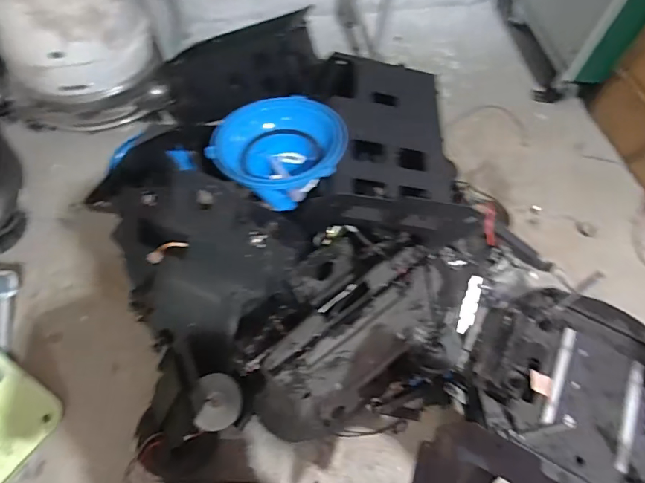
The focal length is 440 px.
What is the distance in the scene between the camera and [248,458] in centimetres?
117.5

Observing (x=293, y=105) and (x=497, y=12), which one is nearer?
(x=293, y=105)

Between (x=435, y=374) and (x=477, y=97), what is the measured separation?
1198mm

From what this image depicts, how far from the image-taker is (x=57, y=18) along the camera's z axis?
1.326 metres

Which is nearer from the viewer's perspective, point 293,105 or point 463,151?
point 293,105

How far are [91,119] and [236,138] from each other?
37.98 inches

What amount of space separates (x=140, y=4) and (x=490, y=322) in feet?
5.207

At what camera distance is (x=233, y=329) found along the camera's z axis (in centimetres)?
105.0

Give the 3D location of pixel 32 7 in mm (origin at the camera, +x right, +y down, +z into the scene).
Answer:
(-943, -760, 1323)

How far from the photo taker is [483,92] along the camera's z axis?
1.859 m

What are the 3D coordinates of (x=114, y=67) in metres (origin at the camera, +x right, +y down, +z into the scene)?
(-0.771, -0.646, 1.538)

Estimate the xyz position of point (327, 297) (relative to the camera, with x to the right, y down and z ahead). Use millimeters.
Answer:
(10, 123, 1000)

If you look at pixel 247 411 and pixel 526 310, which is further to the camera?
pixel 526 310

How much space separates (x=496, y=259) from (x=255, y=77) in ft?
3.284

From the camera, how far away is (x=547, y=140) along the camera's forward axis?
170.8 centimetres

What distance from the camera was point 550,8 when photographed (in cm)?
173.6

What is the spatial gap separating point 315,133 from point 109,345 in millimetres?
886

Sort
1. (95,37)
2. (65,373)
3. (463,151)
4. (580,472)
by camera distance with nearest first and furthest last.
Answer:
(580,472) < (65,373) < (95,37) < (463,151)

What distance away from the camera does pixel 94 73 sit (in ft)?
4.963

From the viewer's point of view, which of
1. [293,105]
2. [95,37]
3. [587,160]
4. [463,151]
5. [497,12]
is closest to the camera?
[293,105]

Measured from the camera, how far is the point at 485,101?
6.147ft

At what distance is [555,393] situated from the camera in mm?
1216

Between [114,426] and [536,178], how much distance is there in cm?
168.0
